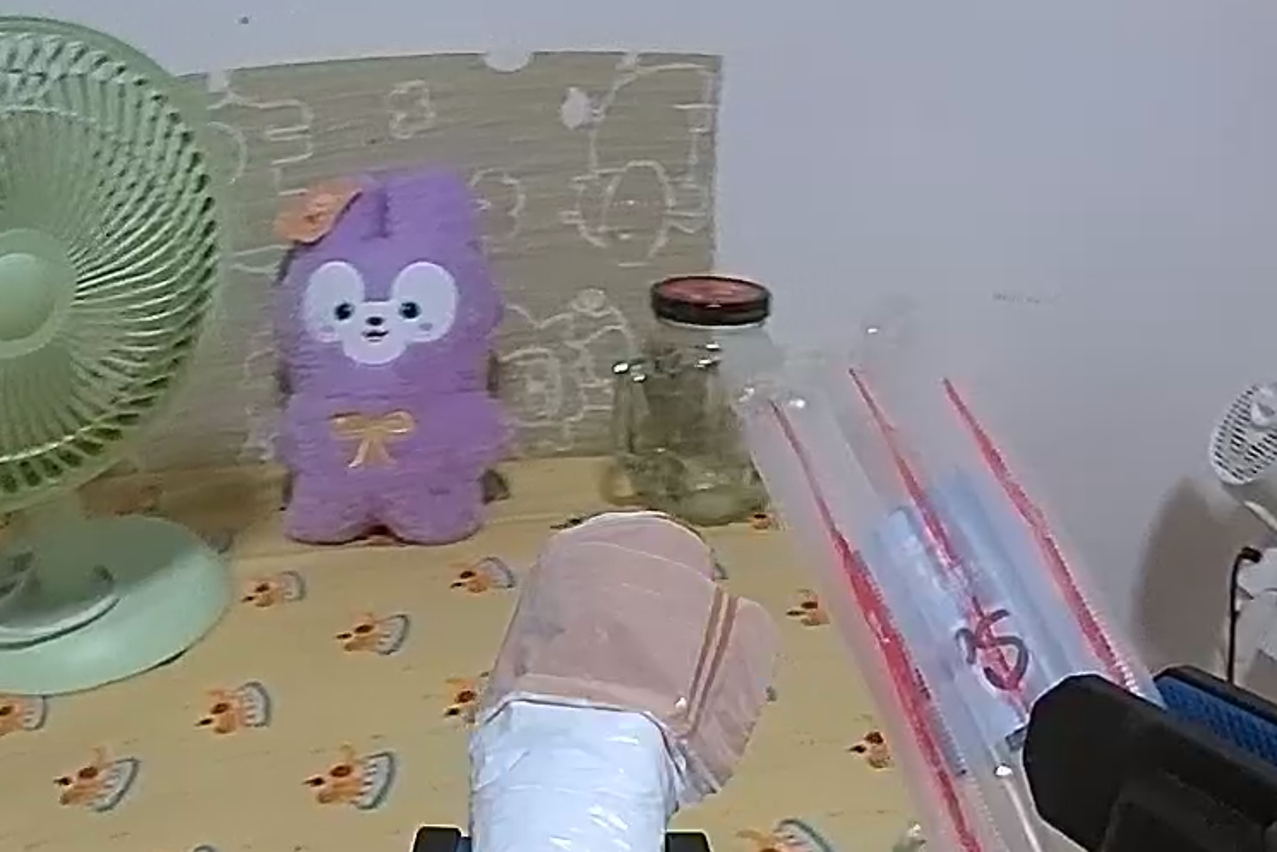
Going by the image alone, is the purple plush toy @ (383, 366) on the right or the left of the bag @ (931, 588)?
left
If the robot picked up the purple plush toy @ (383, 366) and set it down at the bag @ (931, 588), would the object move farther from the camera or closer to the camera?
closer
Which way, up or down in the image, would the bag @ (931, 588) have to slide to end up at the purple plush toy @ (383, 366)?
up
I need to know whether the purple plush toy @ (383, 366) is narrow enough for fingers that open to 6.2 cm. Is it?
no
